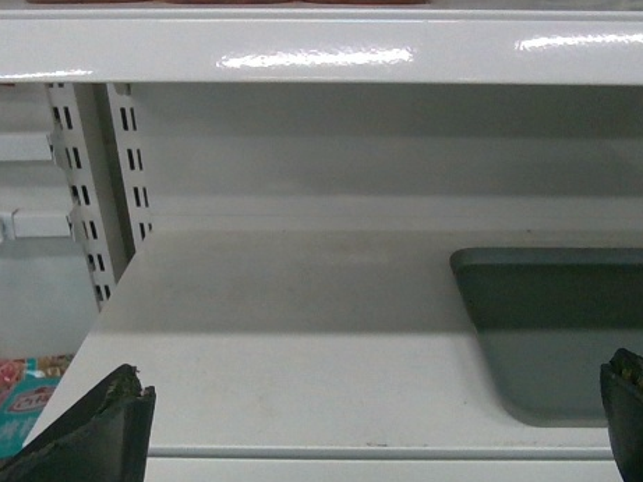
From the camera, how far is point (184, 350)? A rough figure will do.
19 in
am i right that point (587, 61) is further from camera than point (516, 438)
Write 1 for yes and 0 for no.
0
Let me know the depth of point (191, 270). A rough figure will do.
24 in
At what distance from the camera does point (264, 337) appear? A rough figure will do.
20 in
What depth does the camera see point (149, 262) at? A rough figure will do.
24 in
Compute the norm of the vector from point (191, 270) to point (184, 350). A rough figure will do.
5 in
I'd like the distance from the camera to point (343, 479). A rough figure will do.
15 in
